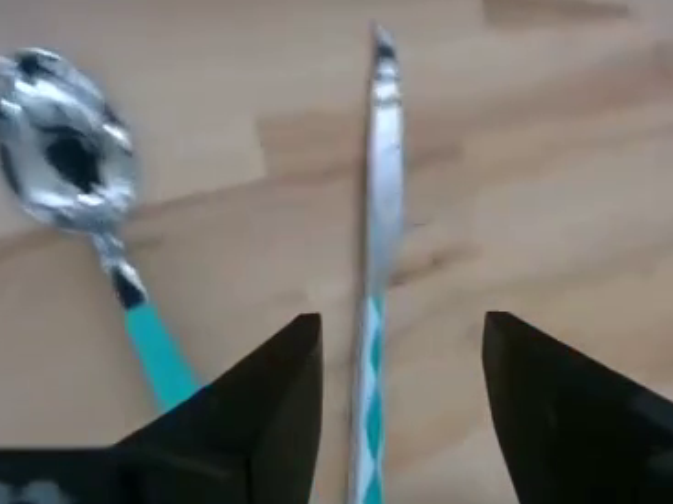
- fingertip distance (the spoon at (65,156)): 12.5 centimetres
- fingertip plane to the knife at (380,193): 13.9 centimetres
